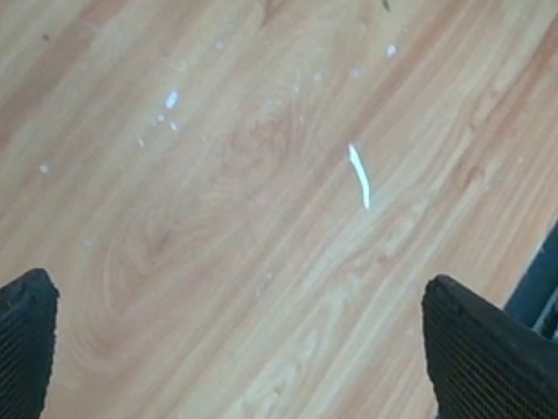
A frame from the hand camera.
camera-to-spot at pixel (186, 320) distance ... 38 centimeters
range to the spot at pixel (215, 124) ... 39 centimeters
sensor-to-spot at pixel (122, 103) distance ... 38 centimeters
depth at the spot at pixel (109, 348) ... 37 centimeters
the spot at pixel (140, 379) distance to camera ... 37 centimeters
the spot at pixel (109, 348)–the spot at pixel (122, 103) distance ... 12 centimeters
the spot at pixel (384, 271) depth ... 42 centimeters
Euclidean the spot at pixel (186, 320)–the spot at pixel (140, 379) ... 3 centimeters
